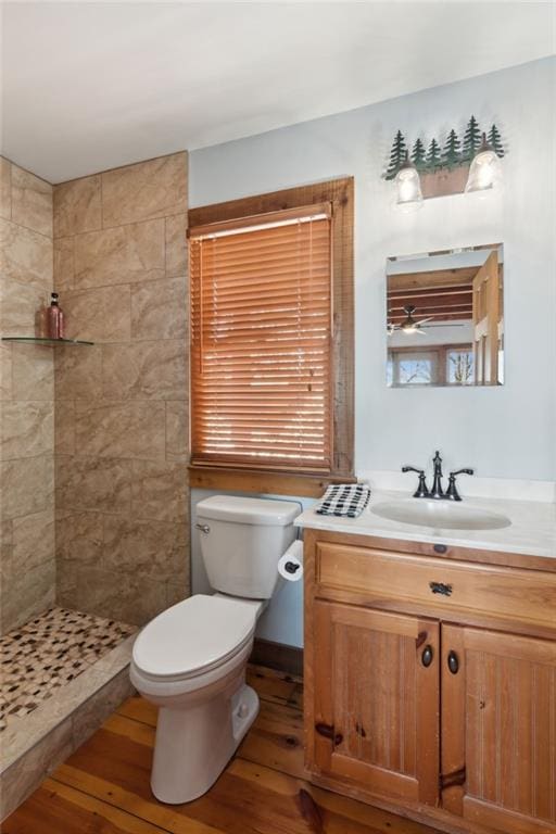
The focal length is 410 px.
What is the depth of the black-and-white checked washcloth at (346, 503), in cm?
147.4
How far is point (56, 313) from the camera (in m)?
2.297
